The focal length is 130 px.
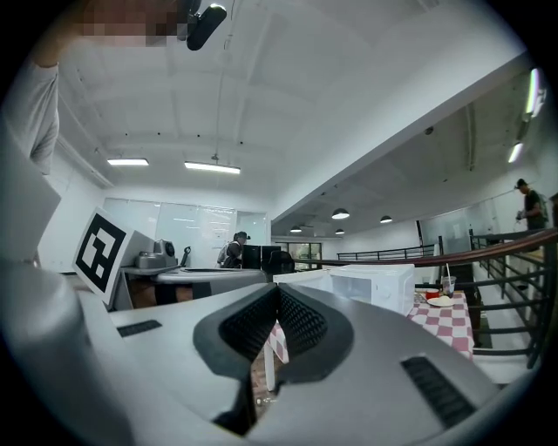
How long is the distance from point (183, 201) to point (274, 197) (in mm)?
2674

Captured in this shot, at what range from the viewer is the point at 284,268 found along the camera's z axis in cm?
175.3

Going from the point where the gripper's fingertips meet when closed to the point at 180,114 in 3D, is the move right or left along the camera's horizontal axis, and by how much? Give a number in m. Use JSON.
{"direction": "left", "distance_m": 2.052}

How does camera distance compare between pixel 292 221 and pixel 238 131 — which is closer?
pixel 238 131

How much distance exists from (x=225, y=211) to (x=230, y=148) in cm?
170.0

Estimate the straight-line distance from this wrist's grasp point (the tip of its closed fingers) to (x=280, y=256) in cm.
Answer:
169.1

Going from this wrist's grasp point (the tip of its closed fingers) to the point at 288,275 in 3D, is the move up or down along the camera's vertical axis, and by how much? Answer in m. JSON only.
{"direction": "down", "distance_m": 0.227}

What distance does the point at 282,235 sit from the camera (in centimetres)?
586.8

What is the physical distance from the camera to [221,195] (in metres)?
3.593

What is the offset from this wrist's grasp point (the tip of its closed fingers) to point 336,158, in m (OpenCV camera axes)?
(0.804, -0.946, 1.569)

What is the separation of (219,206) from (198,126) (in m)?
2.092

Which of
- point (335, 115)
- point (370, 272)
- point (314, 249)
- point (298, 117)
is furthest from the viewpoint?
point (314, 249)

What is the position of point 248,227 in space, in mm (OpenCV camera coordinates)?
(-929, 173, 3782)

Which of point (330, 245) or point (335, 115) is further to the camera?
point (330, 245)

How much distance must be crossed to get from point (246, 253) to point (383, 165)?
3.992 meters

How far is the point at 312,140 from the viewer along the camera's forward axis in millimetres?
2235

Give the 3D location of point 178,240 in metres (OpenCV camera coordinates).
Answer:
(-2.619, 0.490, 2.887)

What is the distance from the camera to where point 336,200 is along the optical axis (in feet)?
16.050

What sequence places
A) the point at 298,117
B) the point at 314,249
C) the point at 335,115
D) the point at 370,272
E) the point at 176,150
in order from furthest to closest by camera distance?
1. the point at 314,249
2. the point at 176,150
3. the point at 298,117
4. the point at 335,115
5. the point at 370,272

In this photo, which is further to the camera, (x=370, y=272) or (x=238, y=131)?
(x=238, y=131)

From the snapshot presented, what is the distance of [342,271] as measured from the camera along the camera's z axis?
2.176 ft

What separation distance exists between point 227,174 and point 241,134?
1376 mm

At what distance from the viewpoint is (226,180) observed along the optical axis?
3.686 m

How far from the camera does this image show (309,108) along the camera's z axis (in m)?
2.087

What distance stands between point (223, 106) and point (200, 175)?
211.6cm

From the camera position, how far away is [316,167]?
210.4 centimetres

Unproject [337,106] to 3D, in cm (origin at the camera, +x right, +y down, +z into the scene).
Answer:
(90.8, -180.6, 156.4)
